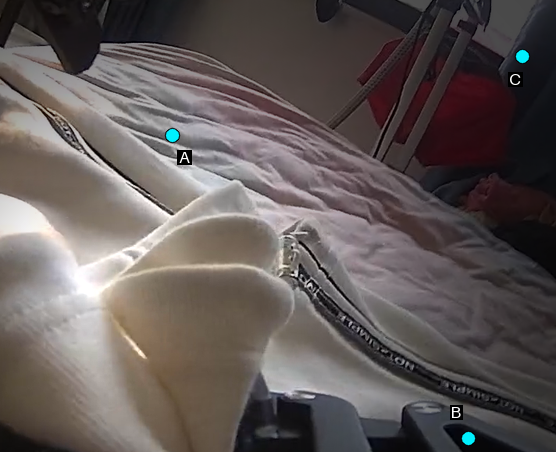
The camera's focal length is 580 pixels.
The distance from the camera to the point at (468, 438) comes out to 3.3 in.
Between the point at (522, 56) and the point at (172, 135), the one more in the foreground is the point at (172, 135).
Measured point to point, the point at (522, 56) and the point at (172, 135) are 52.8 in apart.
